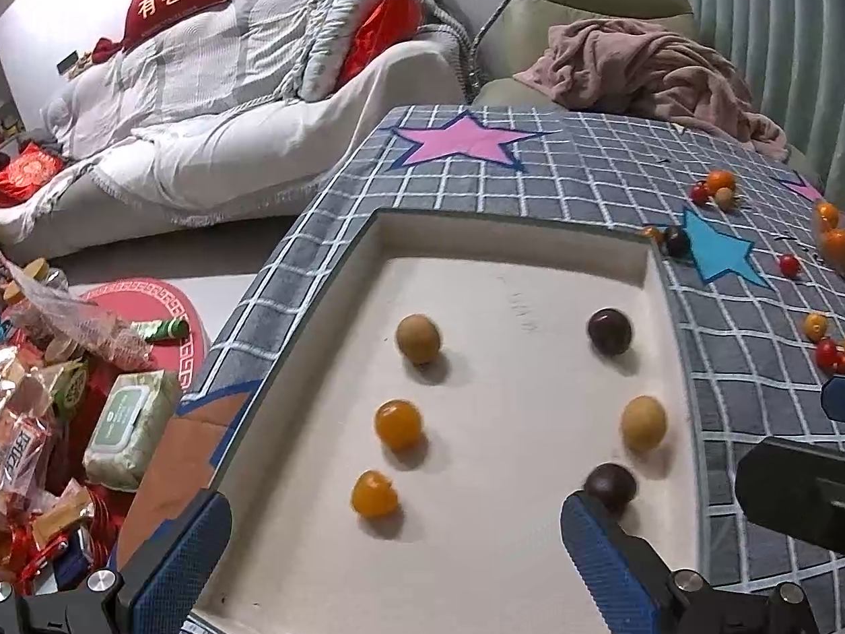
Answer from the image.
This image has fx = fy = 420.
Relative to the camera, the grey checked cloth @ [614, 171] sits at a depth of 38.5 cm.
The span of the small orange fruit @ [375, 496] from edge to edge is 2.0 cm.
The distance between the lens and the small orange fruit @ [375, 496] is 17.5 cm.
